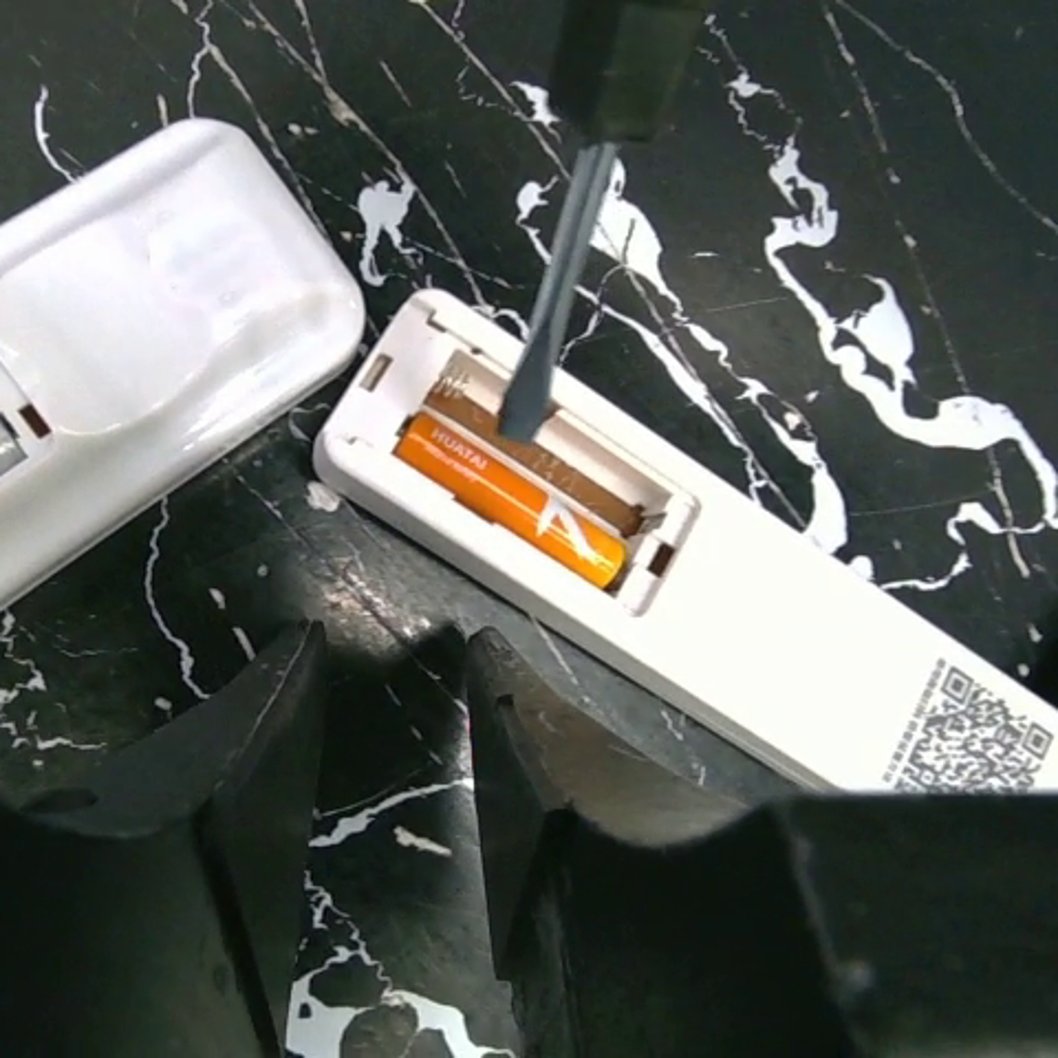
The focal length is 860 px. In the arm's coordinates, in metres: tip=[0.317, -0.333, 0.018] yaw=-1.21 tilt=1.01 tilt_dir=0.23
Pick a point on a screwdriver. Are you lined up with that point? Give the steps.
Screwdriver: pixel (624, 49)
Going straight down, the gripper lands at: (386, 648)
Gap right in the image: about 0.005 m
Gap up in the image: about 0.054 m
Image right, in the arm's axes = (cos(yaw), sin(yaw)) = (cos(-1.21), sin(-1.21)) = (0.353, -0.936)
Image up, in the arm's axes = (-sin(yaw), cos(yaw)) = (0.936, 0.353)
Move = gap right * image right + gap up * image up = 0.005 * (0.353, -0.936) + 0.054 * (0.936, 0.353) = (0.052, 0.014) m
New position = tip + move = (0.317, -0.333) + (0.052, 0.014) = (0.369, -0.319) m
Length of the move = sqrt(0.052^2 + 0.014^2) = 0.054 m
Lined up (within 0.02 m)? 0.054 >= 0.02, so no
